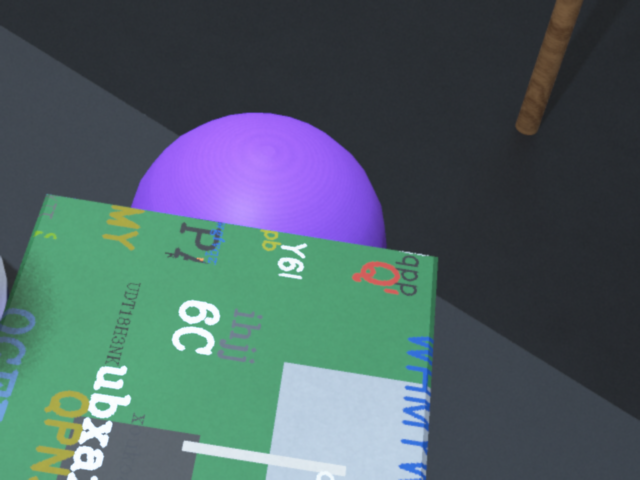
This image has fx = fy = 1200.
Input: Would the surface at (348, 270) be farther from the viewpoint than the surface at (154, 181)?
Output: no
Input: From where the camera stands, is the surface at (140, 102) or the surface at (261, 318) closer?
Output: surface at (261, 318)
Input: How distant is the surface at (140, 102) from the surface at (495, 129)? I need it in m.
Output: 0.43
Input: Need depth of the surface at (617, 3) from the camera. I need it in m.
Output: 1.66
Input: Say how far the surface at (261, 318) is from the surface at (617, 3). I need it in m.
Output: 1.58
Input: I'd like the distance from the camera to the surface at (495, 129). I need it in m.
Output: 1.46
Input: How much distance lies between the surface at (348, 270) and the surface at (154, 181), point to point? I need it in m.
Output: 0.15
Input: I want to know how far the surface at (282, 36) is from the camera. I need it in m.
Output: 1.52
